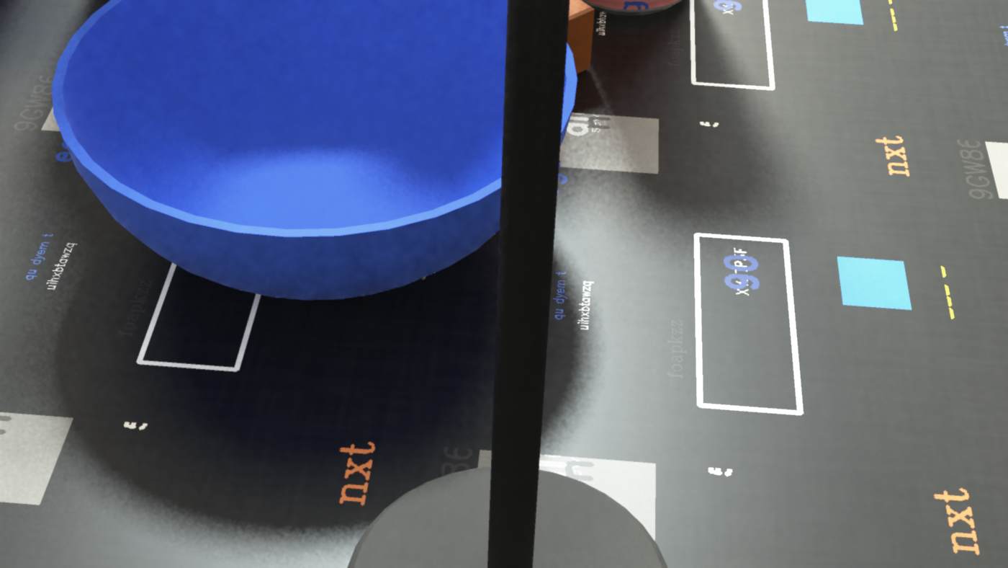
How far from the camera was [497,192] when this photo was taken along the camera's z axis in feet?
1.373

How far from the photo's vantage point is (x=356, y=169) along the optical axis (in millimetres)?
504

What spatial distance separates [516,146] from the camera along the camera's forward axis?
0.938ft

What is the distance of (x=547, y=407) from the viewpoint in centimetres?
43.3

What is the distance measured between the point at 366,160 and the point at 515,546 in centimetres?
18.4

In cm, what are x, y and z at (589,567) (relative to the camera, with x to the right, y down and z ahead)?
(2.1, 6.9, 38.3)

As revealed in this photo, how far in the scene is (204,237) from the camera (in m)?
0.407

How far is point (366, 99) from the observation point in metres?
0.520

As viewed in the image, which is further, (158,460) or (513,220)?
(158,460)

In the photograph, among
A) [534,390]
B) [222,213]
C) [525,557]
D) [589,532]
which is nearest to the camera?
[534,390]

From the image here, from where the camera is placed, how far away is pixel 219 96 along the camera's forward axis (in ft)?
1.673

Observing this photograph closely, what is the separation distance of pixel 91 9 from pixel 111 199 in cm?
18.2

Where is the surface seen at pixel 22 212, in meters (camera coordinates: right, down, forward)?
(-0.149, -0.022, 0.489)

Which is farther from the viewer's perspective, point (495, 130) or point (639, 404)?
point (495, 130)

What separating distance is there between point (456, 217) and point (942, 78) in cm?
22.9

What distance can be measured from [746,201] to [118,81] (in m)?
0.199

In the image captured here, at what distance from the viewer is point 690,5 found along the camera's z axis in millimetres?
591
